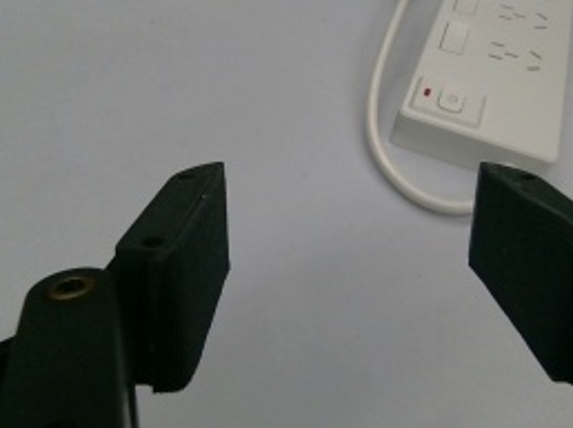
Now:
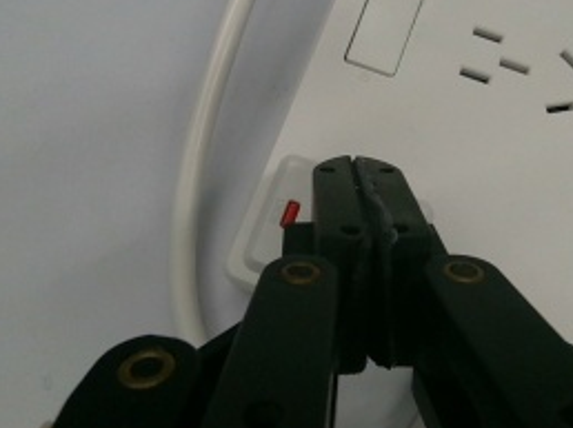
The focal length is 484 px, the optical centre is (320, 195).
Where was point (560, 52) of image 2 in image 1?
[529, 51]
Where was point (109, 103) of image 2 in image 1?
[321, 75]
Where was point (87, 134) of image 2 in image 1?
[312, 85]
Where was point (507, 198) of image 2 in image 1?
[516, 95]
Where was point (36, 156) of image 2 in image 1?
[289, 92]
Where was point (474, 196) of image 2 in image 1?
[501, 93]
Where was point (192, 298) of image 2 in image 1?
[378, 135]
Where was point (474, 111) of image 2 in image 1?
[497, 67]
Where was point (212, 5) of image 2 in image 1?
[364, 43]
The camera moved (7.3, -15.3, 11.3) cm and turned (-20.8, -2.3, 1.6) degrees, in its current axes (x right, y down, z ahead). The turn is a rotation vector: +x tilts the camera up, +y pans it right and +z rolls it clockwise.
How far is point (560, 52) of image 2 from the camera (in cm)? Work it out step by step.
In image 1: (529, 51)
Lens distortion: small
With the camera's turn undone = (529, 51) rotated by (20.8, 2.3, -1.6) degrees = (592, -189)
Disparity in y = -189 - 52 = -241 px
Pixels from centre = -189 - 195 = -384 px
Depth = (focal length * move down - pixels from centre * move ahead) / disparity = (484 * (-15.3) - (-384) * 11.3) / (-241) = (-7405.2 - (-4339.2)) / (-241) = -3066 / (-241) = 12.7 cm
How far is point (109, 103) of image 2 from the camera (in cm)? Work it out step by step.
In image 1: (321, 75)
Lens distortion: small
With the camera's turn undone = (321, 75) rotated by (20.8, 2.3, -1.6) degrees = (336, -141)
Disparity in y = -141 - 103 = -244 px
Pixels from centre = -141 - 195 = -336 px
Depth = (focal length * move down - pixels from centre * move ahead) / disparity = (484 * (-15.3) - (-336) * 11.3) / (-244) = (-7405.2 - (-3796.8)) / (-244) = -3608.4 / (-244) = 14.8 cm
